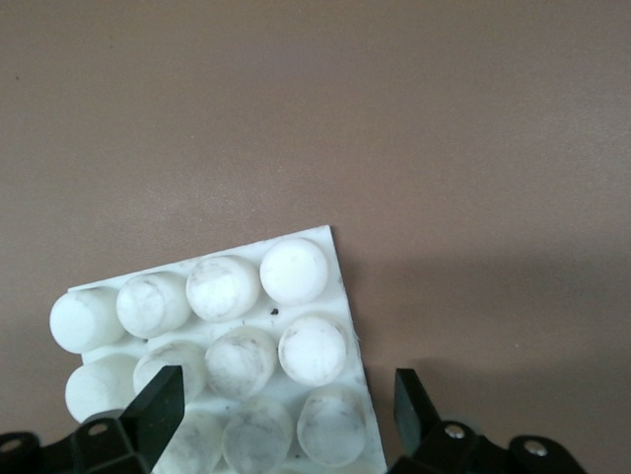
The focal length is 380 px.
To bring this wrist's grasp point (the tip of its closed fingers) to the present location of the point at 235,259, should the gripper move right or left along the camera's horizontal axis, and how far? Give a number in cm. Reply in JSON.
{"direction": "left", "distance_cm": 2.4}

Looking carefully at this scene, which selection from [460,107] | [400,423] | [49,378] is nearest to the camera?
[400,423]

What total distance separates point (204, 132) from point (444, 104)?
108 millimetres

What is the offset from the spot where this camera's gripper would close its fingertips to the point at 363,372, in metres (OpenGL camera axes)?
(0.030, 0.002, 0.000)

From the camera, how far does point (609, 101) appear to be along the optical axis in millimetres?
154

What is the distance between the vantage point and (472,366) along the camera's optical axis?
0.160 metres

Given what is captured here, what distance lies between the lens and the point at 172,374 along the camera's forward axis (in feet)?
0.465

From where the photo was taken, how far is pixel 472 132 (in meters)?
0.161

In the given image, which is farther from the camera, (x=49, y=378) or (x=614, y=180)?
(x=49, y=378)

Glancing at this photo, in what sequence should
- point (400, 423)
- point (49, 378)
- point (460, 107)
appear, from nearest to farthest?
point (400, 423) < point (460, 107) < point (49, 378)

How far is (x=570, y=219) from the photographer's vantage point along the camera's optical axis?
15.6cm

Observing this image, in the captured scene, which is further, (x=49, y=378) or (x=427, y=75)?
(x=49, y=378)

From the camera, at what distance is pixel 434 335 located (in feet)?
0.534

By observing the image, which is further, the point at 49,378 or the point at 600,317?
the point at 49,378

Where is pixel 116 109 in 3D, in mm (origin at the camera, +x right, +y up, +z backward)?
(-98, 63, -183)

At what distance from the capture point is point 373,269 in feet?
0.547

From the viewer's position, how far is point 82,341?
6.33 inches

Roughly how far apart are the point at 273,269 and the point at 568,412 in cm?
13.4

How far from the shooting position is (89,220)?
0.185m

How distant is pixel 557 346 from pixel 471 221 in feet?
0.202

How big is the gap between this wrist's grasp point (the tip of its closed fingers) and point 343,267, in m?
0.052

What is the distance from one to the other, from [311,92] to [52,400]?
19.5 cm

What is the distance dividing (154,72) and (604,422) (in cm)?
24.9

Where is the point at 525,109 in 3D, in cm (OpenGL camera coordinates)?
(8.7, 5.4, -15.9)

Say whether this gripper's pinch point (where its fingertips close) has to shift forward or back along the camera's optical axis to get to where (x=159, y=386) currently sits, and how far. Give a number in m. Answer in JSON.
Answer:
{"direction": "back", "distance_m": 0.032}

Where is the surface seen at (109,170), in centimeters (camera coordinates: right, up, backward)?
(-10.1, 3.3, -18.4)

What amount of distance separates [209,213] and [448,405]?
135mm
